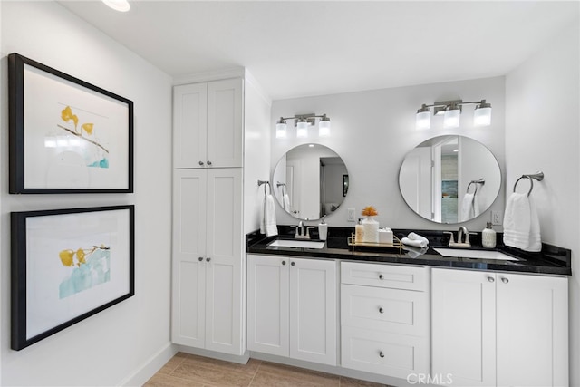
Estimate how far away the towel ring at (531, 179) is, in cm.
174.2
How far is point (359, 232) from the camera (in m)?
2.102
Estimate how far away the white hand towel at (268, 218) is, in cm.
230.9
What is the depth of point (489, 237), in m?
2.010
